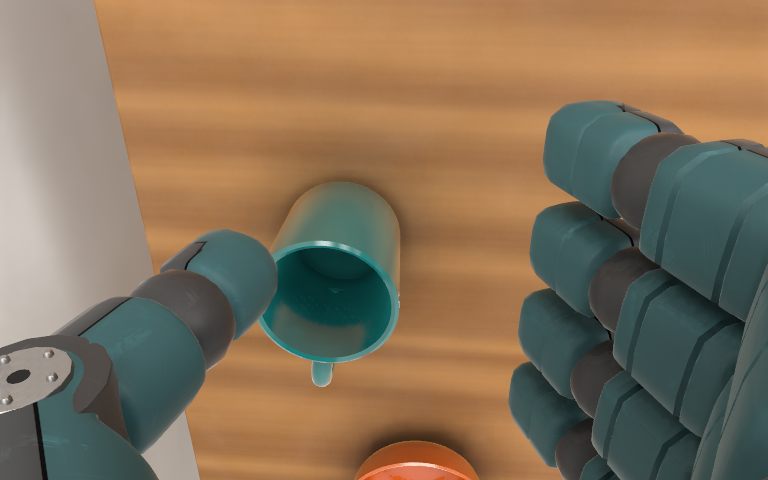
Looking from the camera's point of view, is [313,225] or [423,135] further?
[423,135]

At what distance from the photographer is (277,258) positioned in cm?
26.0

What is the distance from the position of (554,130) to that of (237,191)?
224 mm

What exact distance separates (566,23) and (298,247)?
0.543ft

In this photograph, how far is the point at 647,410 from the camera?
0.130m

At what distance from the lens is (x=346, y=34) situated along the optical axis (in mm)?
284

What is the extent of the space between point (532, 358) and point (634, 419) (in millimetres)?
44

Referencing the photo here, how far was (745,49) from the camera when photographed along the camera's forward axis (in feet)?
0.907

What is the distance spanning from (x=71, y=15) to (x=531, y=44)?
0.334 m

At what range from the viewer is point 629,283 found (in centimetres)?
13.1

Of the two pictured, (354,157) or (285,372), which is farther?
(285,372)

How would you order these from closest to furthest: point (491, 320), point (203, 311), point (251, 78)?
point (203, 311), point (251, 78), point (491, 320)

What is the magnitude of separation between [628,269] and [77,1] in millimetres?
444

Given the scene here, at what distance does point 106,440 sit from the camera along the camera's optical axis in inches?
3.96

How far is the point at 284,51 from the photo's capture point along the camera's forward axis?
0.952ft

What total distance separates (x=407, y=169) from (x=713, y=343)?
0.223 meters

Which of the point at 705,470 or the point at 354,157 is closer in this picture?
the point at 705,470

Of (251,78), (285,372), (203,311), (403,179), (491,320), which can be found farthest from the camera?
(285,372)

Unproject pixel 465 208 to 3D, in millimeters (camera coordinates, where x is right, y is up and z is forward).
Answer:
(46, 18, 326)

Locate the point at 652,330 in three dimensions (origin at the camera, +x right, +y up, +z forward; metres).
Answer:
(0.056, -0.019, 0.120)

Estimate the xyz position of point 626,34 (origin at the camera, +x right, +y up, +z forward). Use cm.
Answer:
(11.6, 9.8, 27.7)

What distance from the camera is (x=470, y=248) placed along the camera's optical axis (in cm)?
33.8

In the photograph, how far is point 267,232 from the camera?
341 millimetres
